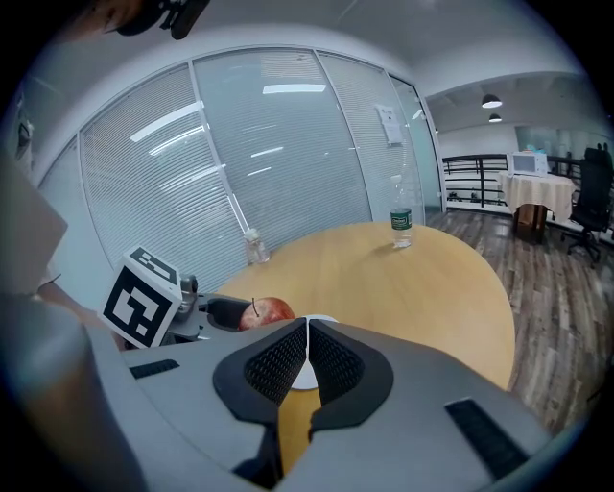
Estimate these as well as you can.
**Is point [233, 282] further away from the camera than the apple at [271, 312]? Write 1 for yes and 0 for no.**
1

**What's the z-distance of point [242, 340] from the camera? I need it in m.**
0.07 m

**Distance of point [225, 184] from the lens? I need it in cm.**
79 cm

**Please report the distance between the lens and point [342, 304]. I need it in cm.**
33 cm

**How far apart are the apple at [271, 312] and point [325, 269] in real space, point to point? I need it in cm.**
34 cm

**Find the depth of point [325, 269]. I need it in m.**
0.49 m

